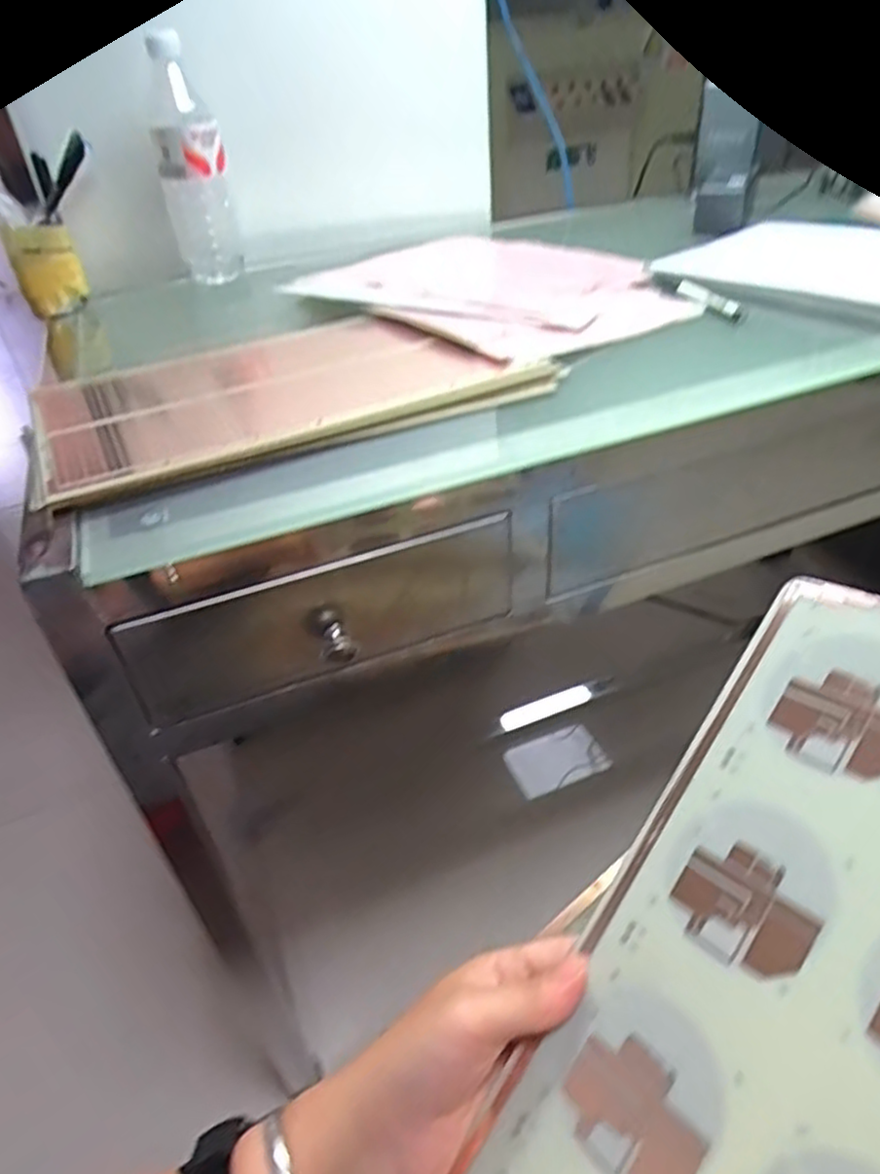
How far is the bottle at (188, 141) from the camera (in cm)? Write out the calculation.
Edge pixels: (166, 29), (215, 285)
Real size ≈ 27.6 cm
Size in the image = √((215 - 166)² + (285 - 29)²) = 261 px
Focal length ≈ 710 px
Depth = focal length · real size / size in the image = 710 · 27.6 / 261 = 75.1 cm
